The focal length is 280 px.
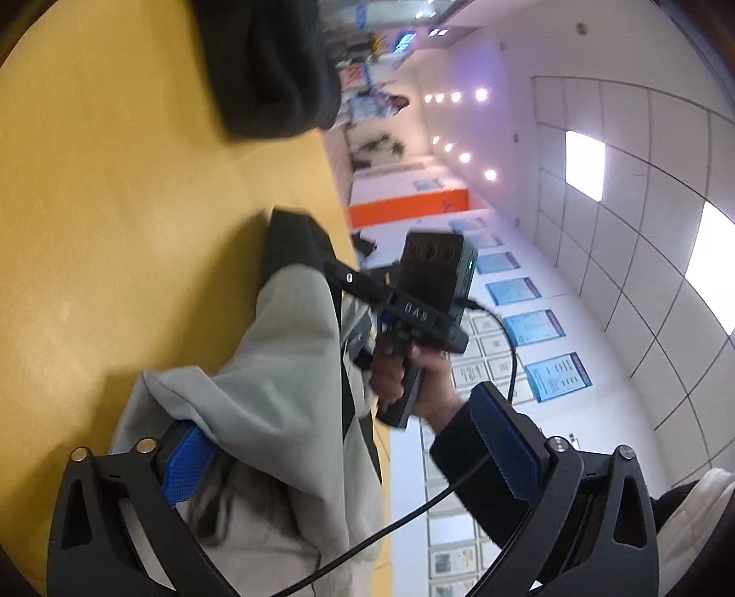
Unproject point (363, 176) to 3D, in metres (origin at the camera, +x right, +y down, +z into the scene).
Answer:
(0.164, -2.686, 5.617)

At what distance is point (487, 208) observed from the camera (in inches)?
172.69

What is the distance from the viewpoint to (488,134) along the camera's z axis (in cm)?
366.5

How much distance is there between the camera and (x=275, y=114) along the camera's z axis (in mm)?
213

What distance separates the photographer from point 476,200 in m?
4.464

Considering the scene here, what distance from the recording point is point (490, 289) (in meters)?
3.116

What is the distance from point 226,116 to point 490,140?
15.902 feet

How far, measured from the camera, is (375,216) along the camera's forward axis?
464.6 cm

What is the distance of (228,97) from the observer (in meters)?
0.188

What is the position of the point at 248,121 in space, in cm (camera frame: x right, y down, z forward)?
(-9.9, -16.8, 21.2)

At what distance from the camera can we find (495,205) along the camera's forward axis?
4.243m
